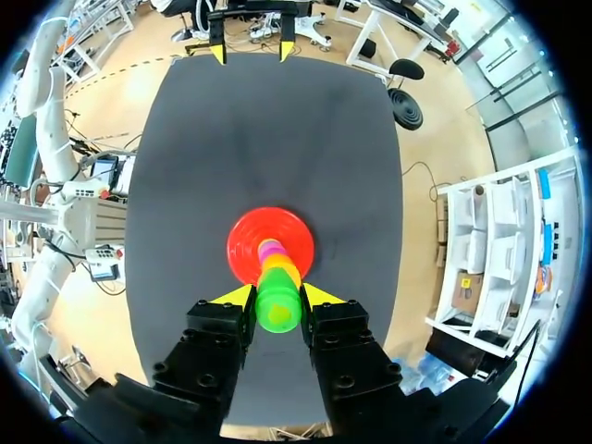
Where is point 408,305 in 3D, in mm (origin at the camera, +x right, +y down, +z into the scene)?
(927, 674, 1144)

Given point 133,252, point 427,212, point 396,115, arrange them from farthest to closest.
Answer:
point 427,212, point 396,115, point 133,252

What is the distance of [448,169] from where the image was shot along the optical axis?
125.7 cm

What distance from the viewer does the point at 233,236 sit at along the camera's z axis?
36.4cm

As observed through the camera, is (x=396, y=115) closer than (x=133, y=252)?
No

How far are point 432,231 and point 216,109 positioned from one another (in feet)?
5.176

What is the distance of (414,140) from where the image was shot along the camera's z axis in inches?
49.36

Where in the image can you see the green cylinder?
(277, 307)

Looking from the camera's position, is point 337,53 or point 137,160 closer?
point 137,160

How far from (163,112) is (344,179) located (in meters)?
0.493

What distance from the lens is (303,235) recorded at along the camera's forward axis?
1.231ft

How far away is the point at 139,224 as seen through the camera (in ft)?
1.197

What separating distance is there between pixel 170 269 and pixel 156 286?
62 mm

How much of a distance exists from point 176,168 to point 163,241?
166mm

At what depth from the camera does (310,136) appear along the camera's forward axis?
41.5cm

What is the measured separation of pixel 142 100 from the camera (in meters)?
1.193

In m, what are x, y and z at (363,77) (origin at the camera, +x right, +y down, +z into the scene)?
(0.235, -0.420, 0.446)

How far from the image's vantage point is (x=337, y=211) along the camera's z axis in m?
0.407
